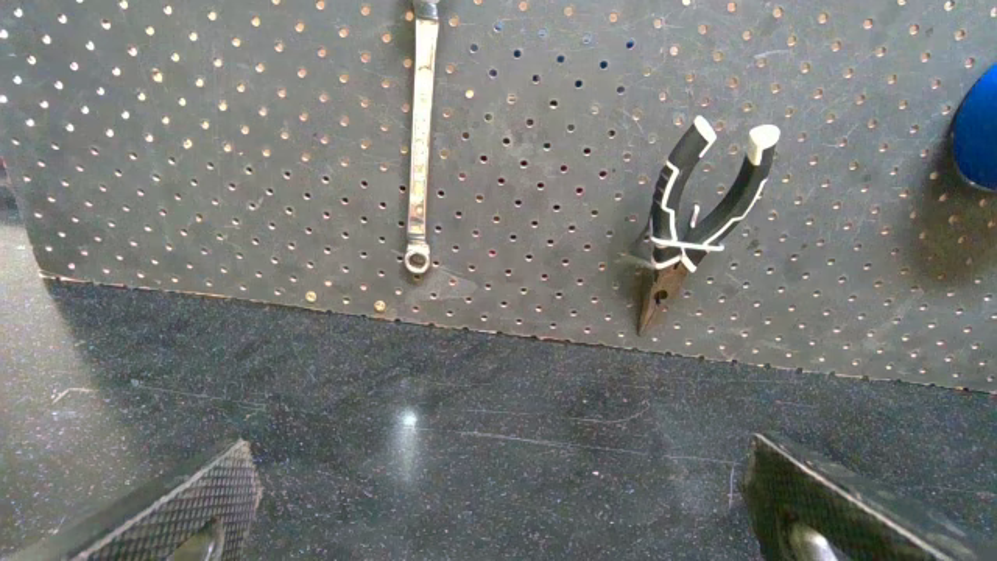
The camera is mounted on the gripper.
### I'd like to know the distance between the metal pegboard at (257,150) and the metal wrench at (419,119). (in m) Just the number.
0.112

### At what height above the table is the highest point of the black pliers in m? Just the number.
0.175

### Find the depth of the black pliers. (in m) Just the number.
0.309

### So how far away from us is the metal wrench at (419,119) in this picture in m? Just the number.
0.313

